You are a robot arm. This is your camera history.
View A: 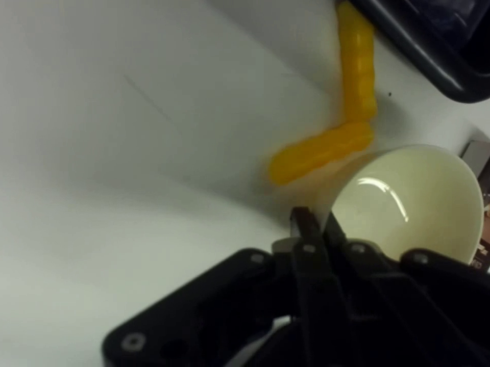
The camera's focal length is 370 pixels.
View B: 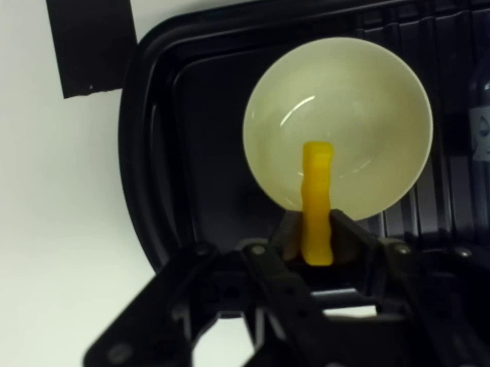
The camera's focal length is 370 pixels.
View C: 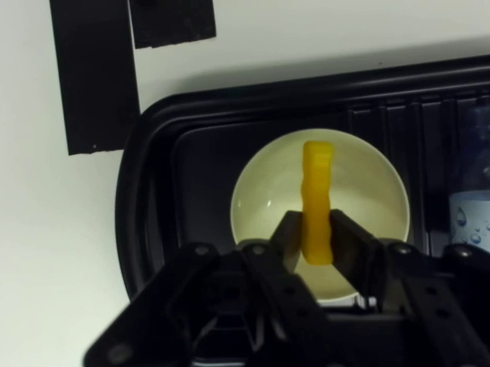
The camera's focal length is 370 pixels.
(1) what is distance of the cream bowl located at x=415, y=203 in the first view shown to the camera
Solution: 18.9 centimetres
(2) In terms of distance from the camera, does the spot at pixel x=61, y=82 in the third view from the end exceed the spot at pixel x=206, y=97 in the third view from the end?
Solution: nope
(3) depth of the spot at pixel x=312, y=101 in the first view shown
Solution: 17.2 centimetres
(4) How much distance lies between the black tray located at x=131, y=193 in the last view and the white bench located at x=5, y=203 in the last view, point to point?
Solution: 10.6 centimetres
